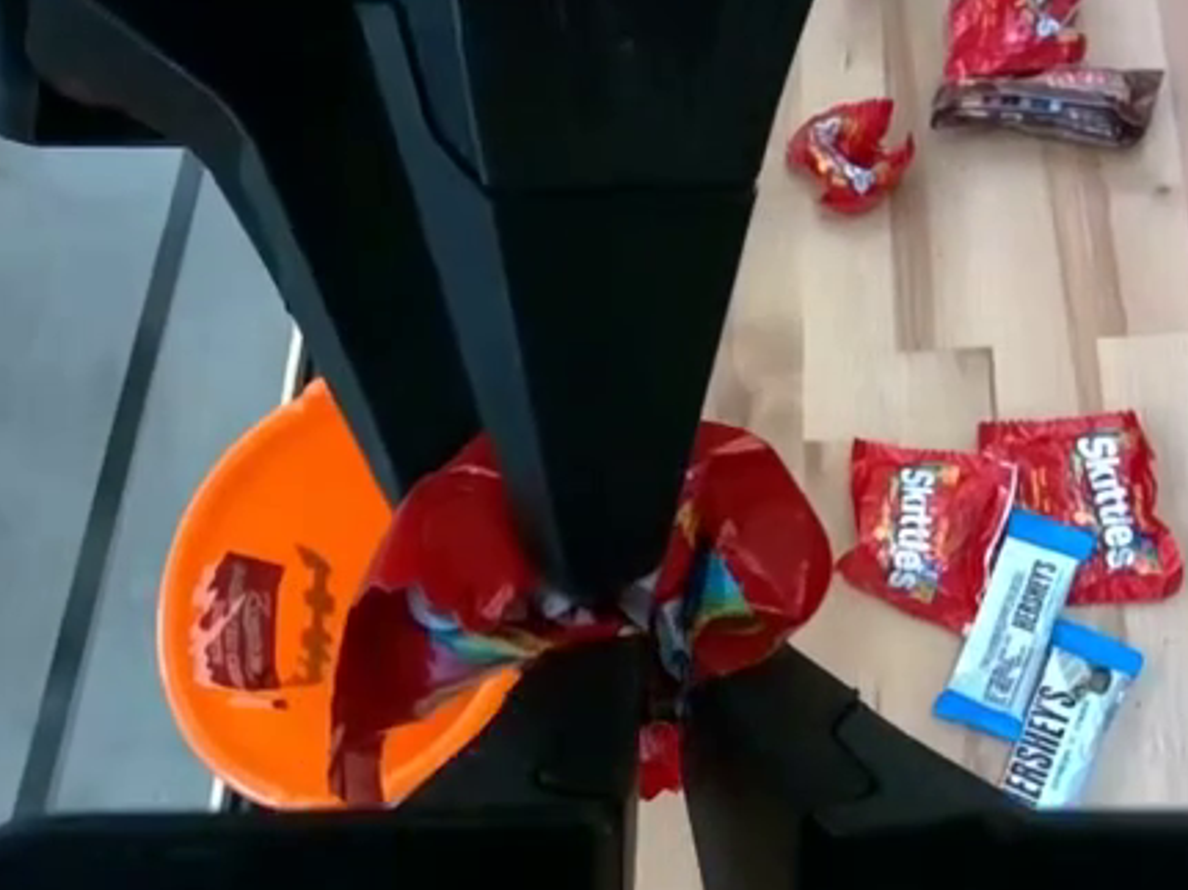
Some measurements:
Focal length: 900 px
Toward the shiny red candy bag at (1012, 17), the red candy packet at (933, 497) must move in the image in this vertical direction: up.
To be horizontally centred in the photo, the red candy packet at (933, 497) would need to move left.
